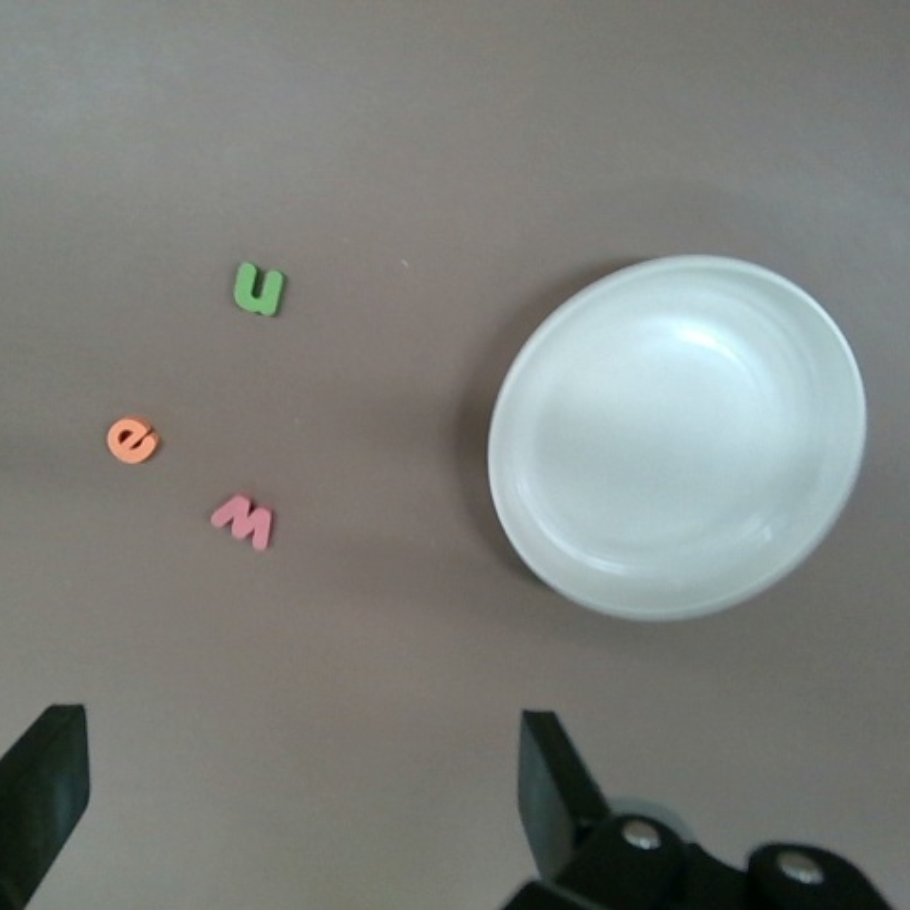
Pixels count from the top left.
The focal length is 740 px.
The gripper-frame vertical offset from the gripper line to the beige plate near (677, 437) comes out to 4.3 cm up.
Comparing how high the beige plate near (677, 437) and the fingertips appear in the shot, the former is higher.
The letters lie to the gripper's left.
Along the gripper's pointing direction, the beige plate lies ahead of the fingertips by 24.9 cm.
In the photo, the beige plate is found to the right of the gripper.
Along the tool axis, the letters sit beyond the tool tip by 26.5 cm.
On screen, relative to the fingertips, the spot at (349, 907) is lower.
